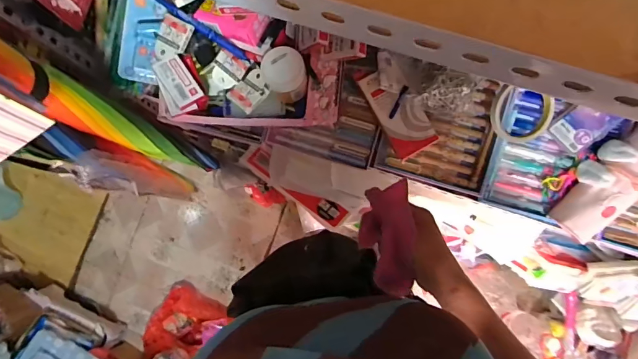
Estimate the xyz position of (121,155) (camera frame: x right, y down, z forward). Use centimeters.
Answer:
(-32.8, -3.9, 65.0)

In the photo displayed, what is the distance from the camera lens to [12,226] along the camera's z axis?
1513 millimetres

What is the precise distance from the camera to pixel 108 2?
0.614 m

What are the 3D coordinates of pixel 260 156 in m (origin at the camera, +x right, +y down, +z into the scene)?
(-0.130, -0.052, 0.872)

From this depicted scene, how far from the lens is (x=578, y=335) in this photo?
1199mm

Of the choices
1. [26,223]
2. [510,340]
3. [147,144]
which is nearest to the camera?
[510,340]

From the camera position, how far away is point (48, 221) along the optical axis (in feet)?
4.954

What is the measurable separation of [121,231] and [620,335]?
1687 millimetres

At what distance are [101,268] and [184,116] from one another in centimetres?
120.8

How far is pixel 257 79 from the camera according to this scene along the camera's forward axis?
544 millimetres

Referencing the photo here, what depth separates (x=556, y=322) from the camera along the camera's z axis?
49.59 inches

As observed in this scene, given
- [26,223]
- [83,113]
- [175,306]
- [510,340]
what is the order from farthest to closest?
[26,223] → [175,306] → [83,113] → [510,340]

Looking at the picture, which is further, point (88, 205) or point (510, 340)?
point (88, 205)

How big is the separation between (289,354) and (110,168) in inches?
20.55

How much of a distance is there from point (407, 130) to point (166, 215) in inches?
45.09

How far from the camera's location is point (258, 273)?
0.567 meters

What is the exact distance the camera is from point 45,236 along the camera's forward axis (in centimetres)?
150.9

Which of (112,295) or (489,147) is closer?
(489,147)

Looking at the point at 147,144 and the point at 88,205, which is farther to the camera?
the point at 88,205

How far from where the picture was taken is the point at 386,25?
0.199 meters

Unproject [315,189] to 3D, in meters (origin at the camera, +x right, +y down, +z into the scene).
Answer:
(-0.007, 0.021, 0.817)

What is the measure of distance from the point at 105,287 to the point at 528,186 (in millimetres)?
1465

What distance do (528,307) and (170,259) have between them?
1302 millimetres
